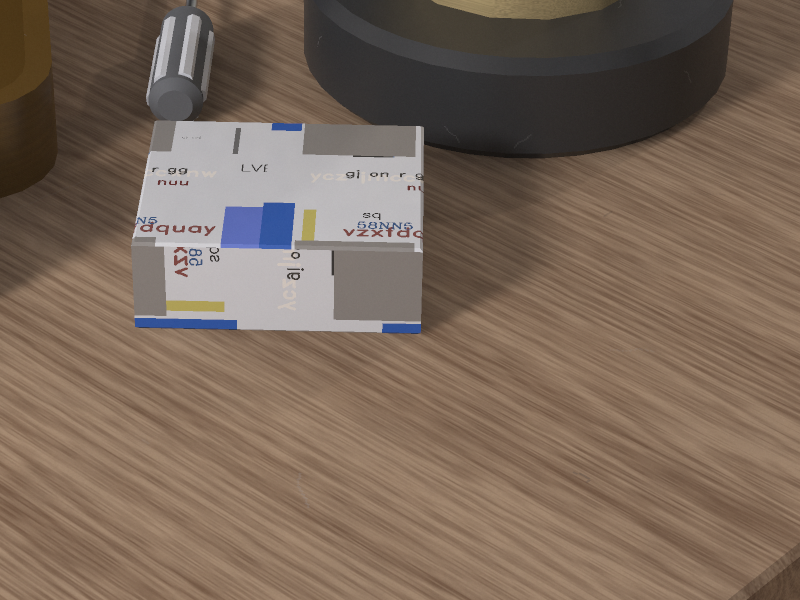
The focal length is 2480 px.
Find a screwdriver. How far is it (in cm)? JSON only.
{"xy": [181, 64], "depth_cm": 77.4}
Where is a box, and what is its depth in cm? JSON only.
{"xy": [280, 228], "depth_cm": 67.6}
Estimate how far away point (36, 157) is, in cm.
74.3
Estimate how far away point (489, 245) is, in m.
0.723
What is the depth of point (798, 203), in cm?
74.6
